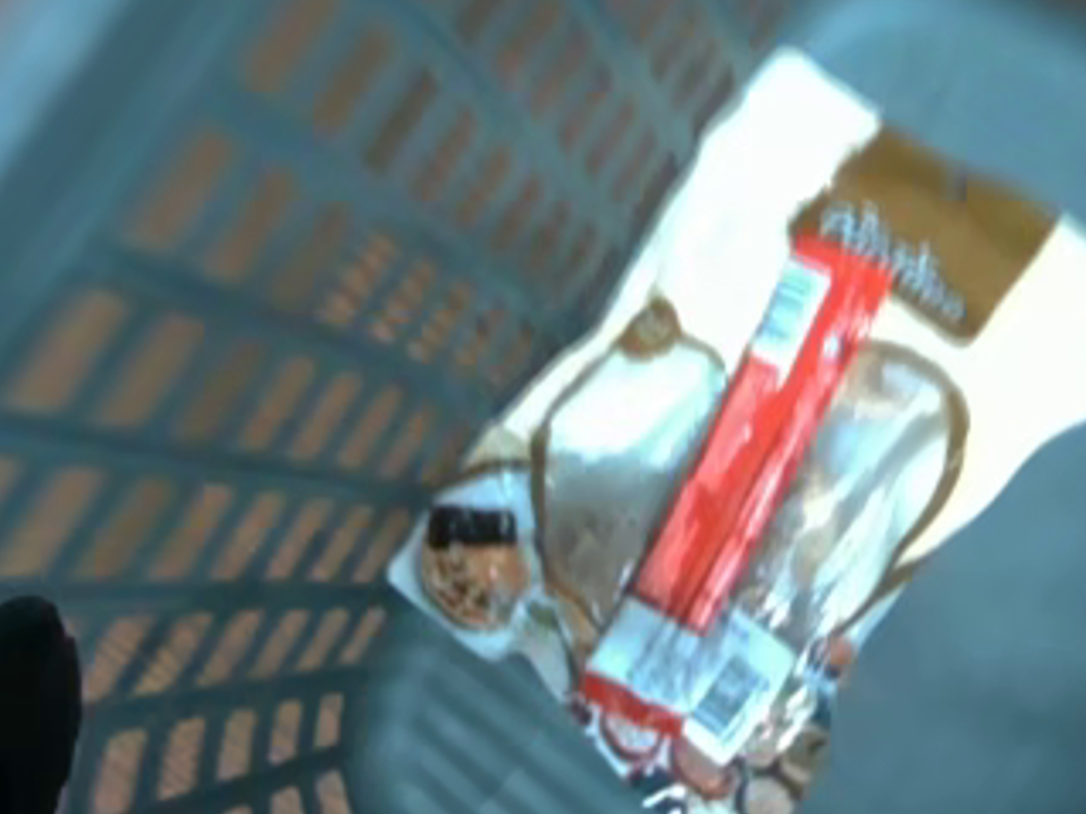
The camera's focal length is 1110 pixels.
Input: 10 inches: is the packet at pixel (869,325) wider than that?
Output: Nope
Input: How much length does the packet at pixel (869,325) have? I need it in inches. Just the number.
Output: 8.5
